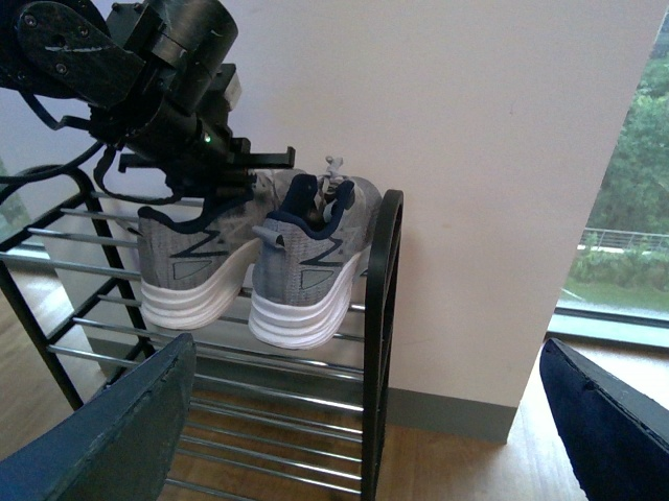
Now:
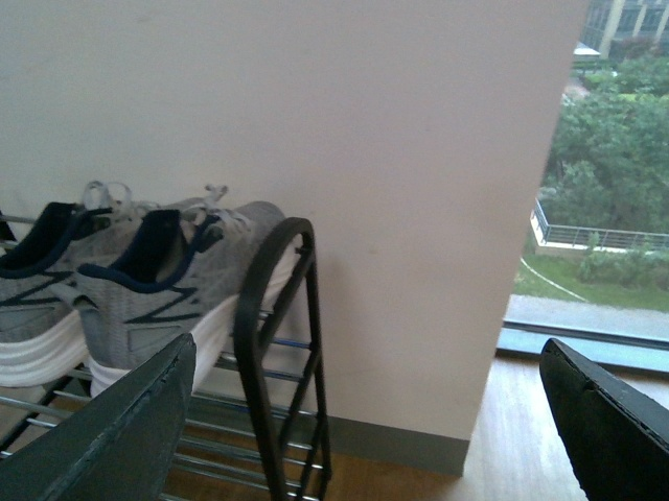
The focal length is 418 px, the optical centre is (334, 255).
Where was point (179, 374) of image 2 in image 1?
on the gripper
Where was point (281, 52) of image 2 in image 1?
[282, 51]
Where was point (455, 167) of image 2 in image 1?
[454, 167]
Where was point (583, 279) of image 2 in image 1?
[580, 278]
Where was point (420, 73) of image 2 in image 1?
[420, 73]
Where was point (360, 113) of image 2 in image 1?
[360, 112]
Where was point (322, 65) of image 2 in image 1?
[323, 64]
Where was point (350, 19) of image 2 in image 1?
[351, 19]
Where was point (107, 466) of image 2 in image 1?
on the gripper
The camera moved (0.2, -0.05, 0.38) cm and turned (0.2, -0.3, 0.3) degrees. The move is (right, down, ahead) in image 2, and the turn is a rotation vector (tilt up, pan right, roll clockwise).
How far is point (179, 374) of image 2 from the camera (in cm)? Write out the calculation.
Match in image 1: it moves with the camera, so can't triangulate
Depth by eye ≈ 8.8 cm
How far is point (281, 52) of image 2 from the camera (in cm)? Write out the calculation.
Match in image 1: (282, 51)
Lens distortion: small
Without the rotation = (282, 51) rotated by (-0.2, 0.3, -0.3) degrees = (283, 53)
Disparity in x = 283 - 281 = 2 px, too small to triangulate
Depth by eye ≈ 48.1 cm
